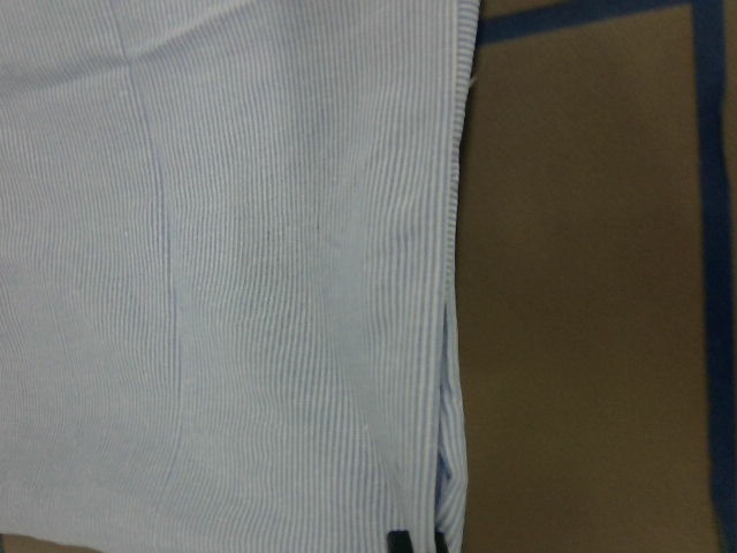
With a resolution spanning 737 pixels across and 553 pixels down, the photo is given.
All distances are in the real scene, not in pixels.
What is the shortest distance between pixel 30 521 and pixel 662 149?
34.6 cm

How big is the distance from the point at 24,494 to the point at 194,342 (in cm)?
13.9

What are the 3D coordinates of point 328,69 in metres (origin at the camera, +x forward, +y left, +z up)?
(0.209, 0.016, 0.080)

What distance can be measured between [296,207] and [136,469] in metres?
0.15

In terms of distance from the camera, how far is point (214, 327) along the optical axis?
0.23 m

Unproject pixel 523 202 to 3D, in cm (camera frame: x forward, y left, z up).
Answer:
(20.9, -6.0, 2.9)

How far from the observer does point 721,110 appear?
186 millimetres

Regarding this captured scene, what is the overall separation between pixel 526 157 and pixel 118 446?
23.0cm

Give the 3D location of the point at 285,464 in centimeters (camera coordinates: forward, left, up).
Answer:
(22.0, 3.5, -7.9)

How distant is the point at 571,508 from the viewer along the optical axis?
21.5 centimetres

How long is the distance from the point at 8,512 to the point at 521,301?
0.946ft

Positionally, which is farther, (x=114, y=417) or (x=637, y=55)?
(x=114, y=417)

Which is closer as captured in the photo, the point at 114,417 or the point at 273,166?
the point at 273,166

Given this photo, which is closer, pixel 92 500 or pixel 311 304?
pixel 311 304

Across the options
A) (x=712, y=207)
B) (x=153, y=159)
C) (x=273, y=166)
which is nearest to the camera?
(x=712, y=207)

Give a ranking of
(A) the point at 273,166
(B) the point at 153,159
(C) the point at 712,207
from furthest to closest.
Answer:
(B) the point at 153,159 > (A) the point at 273,166 > (C) the point at 712,207

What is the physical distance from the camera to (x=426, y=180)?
0.610ft

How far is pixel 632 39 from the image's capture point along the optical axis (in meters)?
0.19

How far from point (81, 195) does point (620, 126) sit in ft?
0.79

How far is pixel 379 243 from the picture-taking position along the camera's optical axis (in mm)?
187

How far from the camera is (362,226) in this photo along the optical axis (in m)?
0.19

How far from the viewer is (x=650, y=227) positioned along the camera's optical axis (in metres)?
0.20

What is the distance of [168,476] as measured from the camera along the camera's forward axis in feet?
0.81
